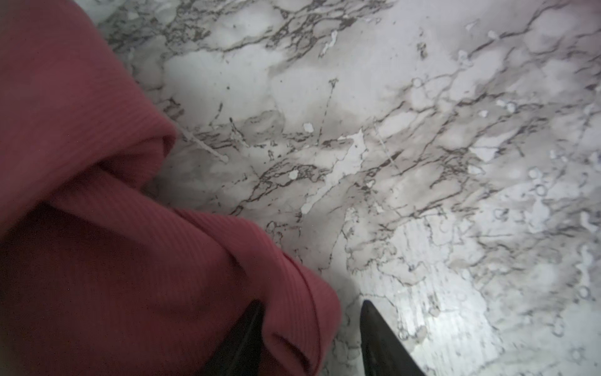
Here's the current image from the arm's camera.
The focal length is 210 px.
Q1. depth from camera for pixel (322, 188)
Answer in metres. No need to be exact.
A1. 0.10

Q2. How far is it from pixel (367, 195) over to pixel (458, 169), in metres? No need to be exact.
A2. 0.05

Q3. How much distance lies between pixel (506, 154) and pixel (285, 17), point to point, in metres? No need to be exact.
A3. 0.13

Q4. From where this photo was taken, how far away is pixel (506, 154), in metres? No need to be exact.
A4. 0.10

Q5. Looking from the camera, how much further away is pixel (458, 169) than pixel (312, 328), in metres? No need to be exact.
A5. 0.02

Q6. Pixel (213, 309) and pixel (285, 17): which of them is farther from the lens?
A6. pixel (285, 17)

